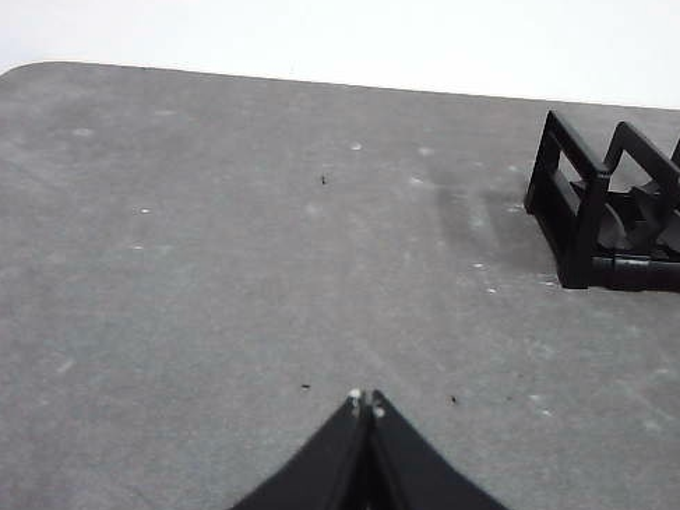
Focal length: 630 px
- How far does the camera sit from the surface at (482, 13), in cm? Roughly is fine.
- Around 71 centimetres.
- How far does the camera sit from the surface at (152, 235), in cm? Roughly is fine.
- Around 42 centimetres.
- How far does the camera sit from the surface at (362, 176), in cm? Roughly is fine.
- Around 53 centimetres.
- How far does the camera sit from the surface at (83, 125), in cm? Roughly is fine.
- Around 58 centimetres.
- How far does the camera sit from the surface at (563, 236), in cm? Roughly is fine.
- Around 42 centimetres.
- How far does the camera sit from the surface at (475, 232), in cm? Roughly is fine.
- Around 46 centimetres.
